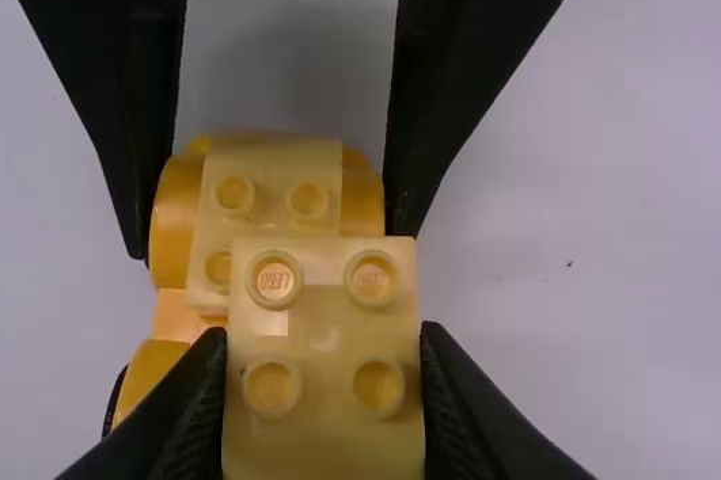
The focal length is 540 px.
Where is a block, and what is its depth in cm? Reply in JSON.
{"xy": [322, 404], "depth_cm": 8.2}
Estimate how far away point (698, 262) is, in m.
0.160
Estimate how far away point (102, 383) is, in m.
0.136
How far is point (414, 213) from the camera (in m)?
0.125
